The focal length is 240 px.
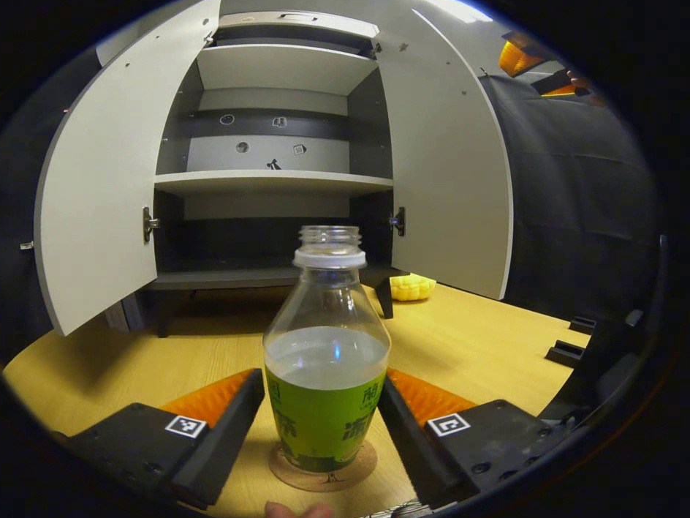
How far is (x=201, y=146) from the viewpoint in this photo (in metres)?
0.52

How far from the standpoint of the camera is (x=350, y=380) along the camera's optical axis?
0.10 meters

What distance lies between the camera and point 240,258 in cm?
55.9

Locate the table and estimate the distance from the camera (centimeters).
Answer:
[142,361], 23.6 centimeters

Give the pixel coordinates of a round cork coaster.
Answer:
[323, 480]

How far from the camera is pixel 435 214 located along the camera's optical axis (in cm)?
36.6

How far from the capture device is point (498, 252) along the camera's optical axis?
0.26 m

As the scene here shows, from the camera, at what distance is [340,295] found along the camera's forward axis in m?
0.11

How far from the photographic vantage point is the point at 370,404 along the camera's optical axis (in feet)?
0.35

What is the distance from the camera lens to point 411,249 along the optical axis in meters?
0.42

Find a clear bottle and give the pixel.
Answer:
(325,375)

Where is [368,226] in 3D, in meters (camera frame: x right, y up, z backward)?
(0.059, 0.092, -0.581)

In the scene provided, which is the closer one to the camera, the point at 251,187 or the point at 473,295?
the point at 251,187

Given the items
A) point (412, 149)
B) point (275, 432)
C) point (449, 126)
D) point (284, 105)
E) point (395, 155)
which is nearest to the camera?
point (275, 432)

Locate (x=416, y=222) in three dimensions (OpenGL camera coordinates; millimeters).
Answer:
(132, 76, -408)

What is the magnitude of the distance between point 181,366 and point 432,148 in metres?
0.58

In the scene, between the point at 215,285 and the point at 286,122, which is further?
the point at 286,122

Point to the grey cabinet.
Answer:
[273,186]

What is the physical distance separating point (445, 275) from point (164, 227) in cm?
53.9

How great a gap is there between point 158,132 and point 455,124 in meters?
0.50

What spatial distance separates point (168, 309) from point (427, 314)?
0.64m
